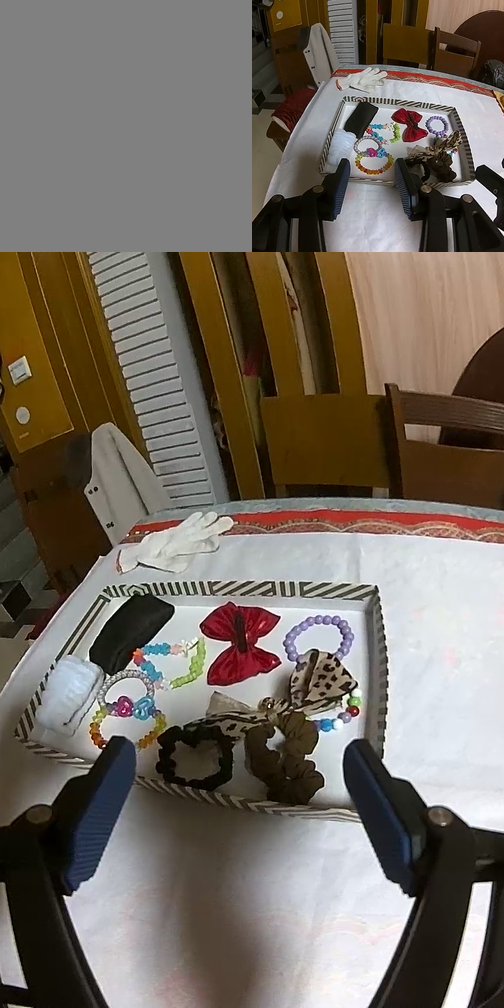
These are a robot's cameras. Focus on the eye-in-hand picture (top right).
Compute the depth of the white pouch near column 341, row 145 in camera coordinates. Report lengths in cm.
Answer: approximately 29.2 cm
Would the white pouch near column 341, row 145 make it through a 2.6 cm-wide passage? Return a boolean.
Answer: false
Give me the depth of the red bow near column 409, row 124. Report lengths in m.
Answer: approximately 0.362 m
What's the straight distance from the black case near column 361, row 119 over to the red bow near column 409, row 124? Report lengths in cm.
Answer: approximately 12.3 cm
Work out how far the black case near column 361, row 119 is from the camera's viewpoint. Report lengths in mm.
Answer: approximately 346 mm
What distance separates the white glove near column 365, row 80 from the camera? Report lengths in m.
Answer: approximately 0.497 m
